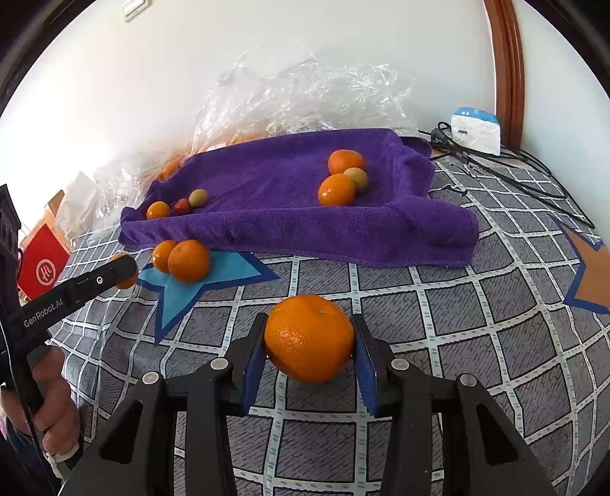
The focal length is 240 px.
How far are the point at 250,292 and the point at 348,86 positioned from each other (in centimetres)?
36.3

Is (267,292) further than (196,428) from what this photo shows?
Yes

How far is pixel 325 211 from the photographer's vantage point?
15.9 centimetres

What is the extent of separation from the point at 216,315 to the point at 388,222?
0.14m

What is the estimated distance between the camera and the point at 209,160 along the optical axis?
1.147 ft

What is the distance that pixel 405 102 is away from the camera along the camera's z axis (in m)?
0.32

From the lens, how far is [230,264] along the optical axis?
7.62 inches

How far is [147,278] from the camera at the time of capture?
0.659 feet

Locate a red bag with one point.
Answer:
[42, 263]

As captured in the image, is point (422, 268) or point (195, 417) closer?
point (195, 417)

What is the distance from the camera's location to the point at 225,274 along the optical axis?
0.19 meters

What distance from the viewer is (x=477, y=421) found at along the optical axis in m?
0.04

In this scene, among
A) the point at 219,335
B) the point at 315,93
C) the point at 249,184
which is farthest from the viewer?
the point at 315,93

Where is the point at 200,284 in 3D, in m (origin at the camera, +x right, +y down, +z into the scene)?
(-0.093, 0.021, 0.184)

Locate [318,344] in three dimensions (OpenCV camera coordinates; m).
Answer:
(0.004, 0.033, 0.089)

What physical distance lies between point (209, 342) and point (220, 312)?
25 mm

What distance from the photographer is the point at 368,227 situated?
15.1 centimetres

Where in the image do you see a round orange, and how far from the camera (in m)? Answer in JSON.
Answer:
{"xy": [309, 337], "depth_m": 0.090}

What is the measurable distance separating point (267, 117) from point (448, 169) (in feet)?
1.09
